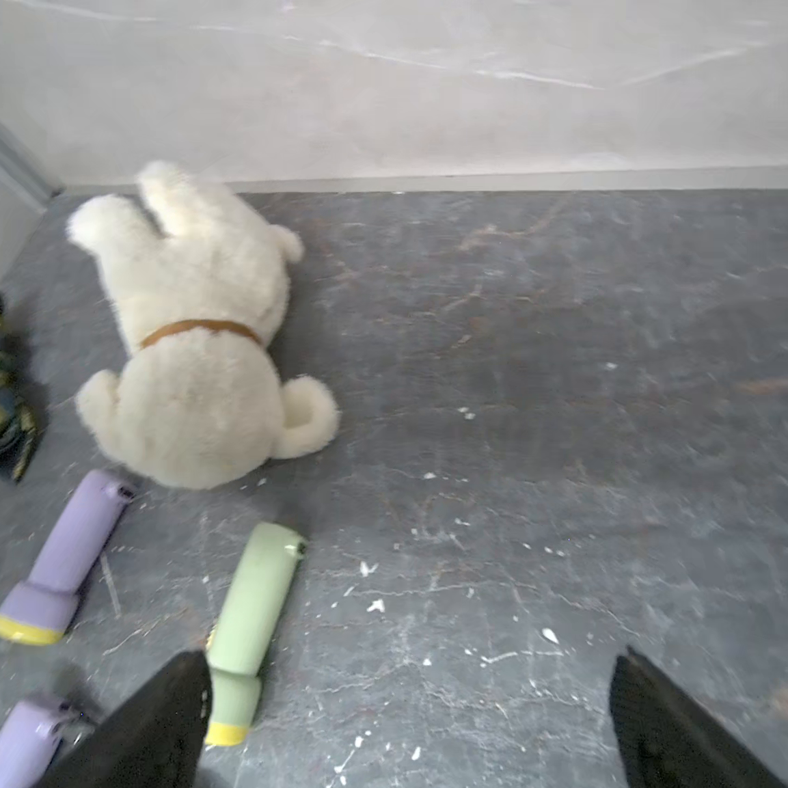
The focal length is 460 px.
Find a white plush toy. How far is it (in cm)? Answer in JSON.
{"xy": [196, 414], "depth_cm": 30.0}
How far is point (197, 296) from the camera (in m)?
0.338
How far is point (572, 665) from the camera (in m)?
0.265
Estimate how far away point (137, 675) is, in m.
0.331
